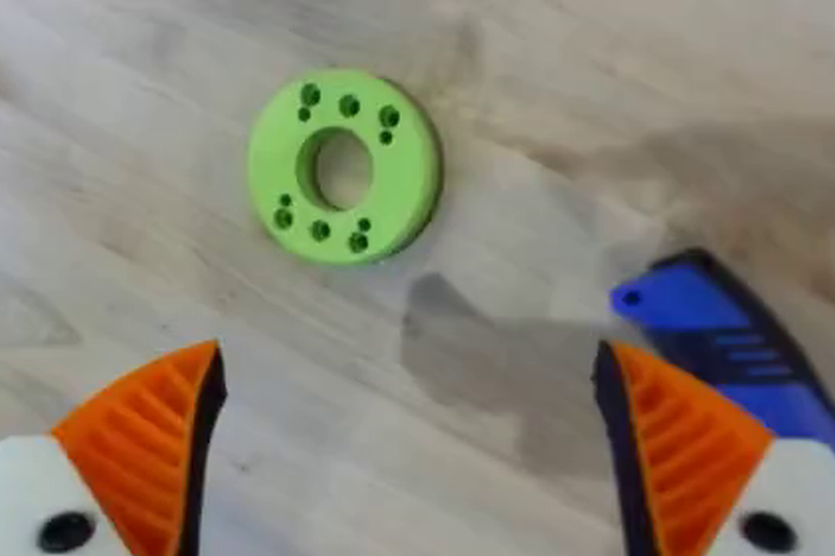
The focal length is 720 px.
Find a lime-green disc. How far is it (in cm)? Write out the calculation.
Position in the image: (341, 99)
Edge pixels: (345, 70), (345, 264)
Span in pixels = 264 - 70 = 194 px
Real span ≈ 8.5 cm
Distance from the camera = focal length * real span / span in pixels = 720 * 8.5 / 194 = 31.5 cm
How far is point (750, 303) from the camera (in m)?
0.295
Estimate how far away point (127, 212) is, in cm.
38.2
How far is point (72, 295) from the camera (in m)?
0.400
